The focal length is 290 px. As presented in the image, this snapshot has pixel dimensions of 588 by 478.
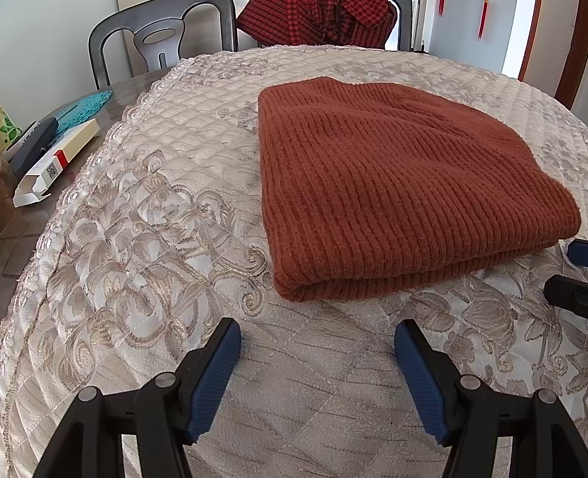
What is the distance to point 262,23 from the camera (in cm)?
60.9

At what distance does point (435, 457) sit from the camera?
79 mm

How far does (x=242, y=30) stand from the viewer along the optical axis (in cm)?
64.1

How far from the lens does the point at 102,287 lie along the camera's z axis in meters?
0.140

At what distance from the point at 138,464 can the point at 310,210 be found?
13.3cm

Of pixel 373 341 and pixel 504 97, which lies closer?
pixel 373 341

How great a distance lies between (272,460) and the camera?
8.5cm

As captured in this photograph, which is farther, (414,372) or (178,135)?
(178,135)

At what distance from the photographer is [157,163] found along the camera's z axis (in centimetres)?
21.7

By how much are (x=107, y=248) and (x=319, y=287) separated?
14.0 centimetres

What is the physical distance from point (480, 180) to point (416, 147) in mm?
39

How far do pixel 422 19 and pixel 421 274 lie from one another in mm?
3597

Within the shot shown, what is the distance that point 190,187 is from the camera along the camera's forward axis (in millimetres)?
191

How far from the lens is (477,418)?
52 millimetres

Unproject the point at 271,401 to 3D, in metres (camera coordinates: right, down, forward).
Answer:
(-0.010, 0.064, 0.102)

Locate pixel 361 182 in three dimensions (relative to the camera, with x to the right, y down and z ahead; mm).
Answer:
(28, -24, 117)

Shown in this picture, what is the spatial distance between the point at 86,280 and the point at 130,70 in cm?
112.1

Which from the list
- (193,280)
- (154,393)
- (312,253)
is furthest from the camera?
(193,280)

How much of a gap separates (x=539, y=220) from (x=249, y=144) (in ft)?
0.682

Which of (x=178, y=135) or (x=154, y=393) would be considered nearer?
(x=154, y=393)

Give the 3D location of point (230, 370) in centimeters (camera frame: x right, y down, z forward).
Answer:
(-2.5, 5.1, 10.3)

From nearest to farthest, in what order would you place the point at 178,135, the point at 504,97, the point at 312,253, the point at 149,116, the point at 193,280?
the point at 312,253 < the point at 193,280 < the point at 178,135 < the point at 149,116 < the point at 504,97

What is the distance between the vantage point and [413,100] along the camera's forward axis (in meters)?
0.200
